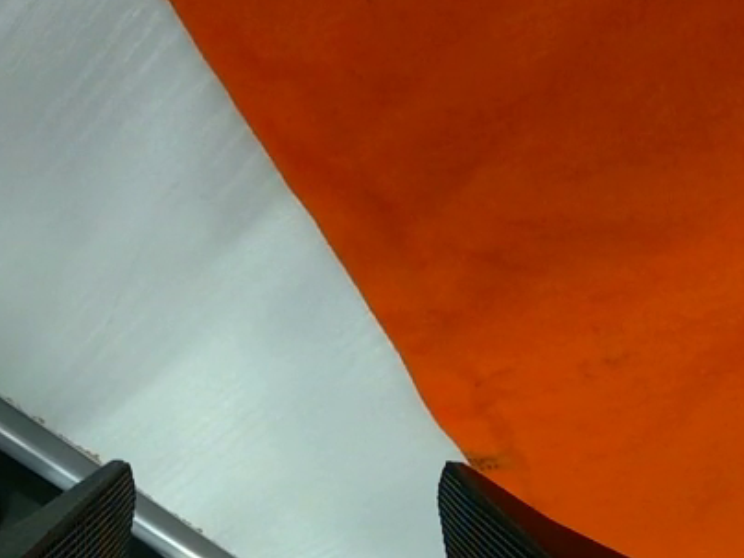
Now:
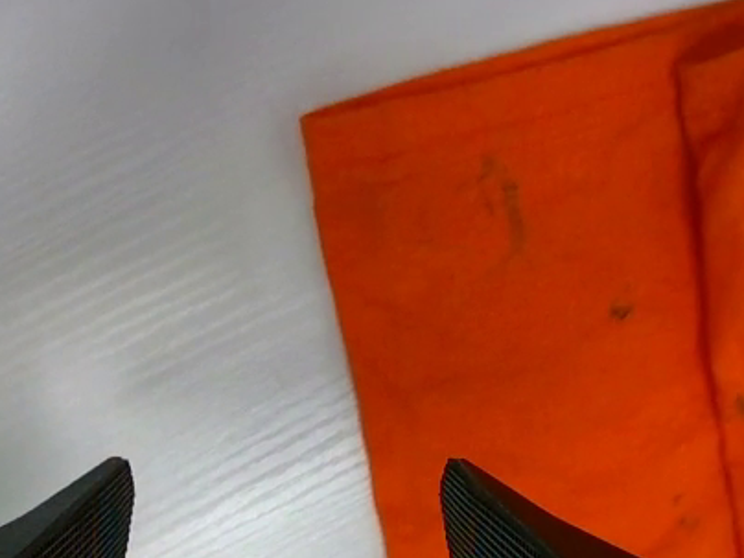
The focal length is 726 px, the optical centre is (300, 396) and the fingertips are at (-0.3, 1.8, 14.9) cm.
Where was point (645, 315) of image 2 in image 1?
out of view
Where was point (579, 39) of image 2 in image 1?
out of view
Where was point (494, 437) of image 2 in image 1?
[503, 204]
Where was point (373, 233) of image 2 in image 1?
out of view
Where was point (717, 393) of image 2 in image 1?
out of view
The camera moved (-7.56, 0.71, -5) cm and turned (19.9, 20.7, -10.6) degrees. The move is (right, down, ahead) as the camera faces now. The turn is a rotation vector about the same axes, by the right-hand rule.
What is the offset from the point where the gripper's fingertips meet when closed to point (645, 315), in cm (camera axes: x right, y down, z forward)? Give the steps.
In image 1: out of view, so can't triangulate
Depth ≈ 21.9 cm
Right of the camera = (x - centre x) · depth / focal length = (645 - 300) · 21.9 / 726 = 10.4 cm
Down from the camera = (y - centre y) · depth / focal length = (315 - 396) · 21.9 / 726 = -2.4 cm
Offset = (right, down, depth) - fingertips = (10.4, -2.4, 21.9) - (-0.3, 1.8, 14.9) = (10.7, -4.2, 7.0) cm
If I closed now, would that point be between the fingertips? no
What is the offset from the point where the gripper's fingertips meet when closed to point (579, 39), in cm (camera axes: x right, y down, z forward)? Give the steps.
In image 1: out of view, so can't triangulate
Depth ≈ 19.0 cm
Right of the camera ≈ 7.4 cm
Down from the camera ≈ -9.5 cm
Offset = (right, down, depth) - fingertips = (7.4, -9.5, 19.0) - (-0.3, 1.8, 14.9) = (7.7, -11.3, 4.1) cm
If I closed now, would that point be between the fingertips? no
